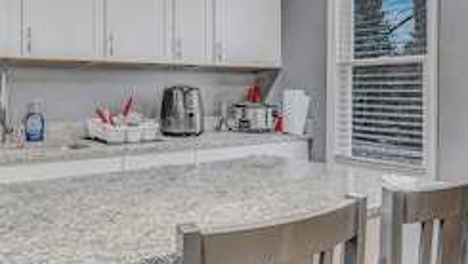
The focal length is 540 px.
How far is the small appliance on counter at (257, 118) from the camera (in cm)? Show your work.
Opposite edges: (229, 114), (279, 116)
Physical span: about 37.2 cm
Span in the image = sqrt((279 - 229)^2 + (116 - 114)^2) = 50 px
Distance from the camera = focal length * physical span / span in the image = 540 * 37.2 / 50 = 401.8 cm
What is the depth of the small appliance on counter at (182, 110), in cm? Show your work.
Opposite edges: (181, 85), (181, 136)
Physical span: about 35.0 cm
Span in the image = 136 - 85 = 51 px
Distance from the camera = focal length * physical span / span in the image = 540 * 35.0 / 51 = 370.6 cm
